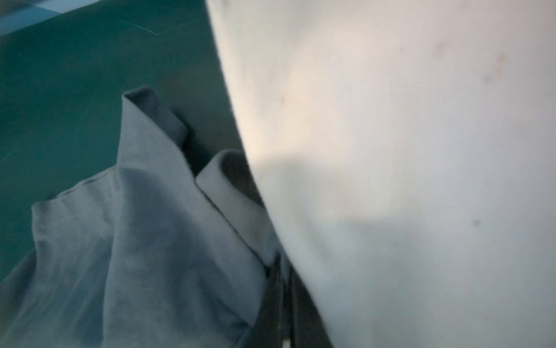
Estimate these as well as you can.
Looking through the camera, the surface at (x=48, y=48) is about 7.9 inches away.
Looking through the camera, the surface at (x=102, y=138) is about 7.0 inches away.
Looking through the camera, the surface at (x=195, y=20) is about 7.2 inches away.
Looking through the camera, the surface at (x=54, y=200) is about 6.7 inches away.
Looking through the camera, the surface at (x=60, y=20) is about 8.0 inches away.
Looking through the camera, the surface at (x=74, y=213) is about 6.6 inches away.
